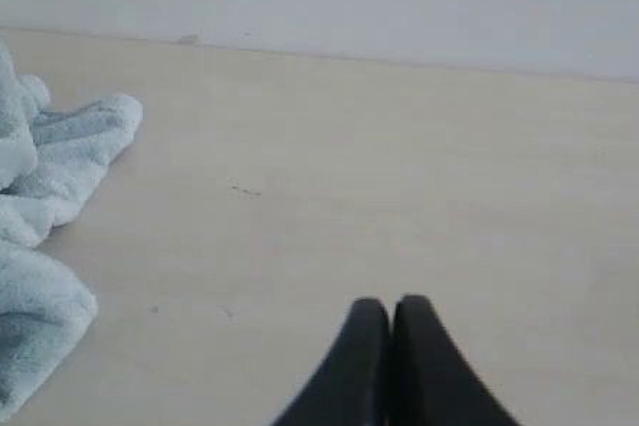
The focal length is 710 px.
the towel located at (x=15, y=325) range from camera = 0.335 m
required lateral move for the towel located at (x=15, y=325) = left
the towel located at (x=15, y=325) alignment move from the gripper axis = left by 0.177 m, then down by 0.120 m
